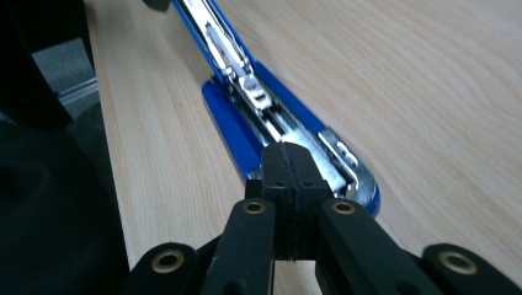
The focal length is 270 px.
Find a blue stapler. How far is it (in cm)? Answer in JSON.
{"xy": [261, 116], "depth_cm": 14.5}
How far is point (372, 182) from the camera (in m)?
0.13
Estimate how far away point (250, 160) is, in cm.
14.8
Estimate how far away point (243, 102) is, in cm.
15.3
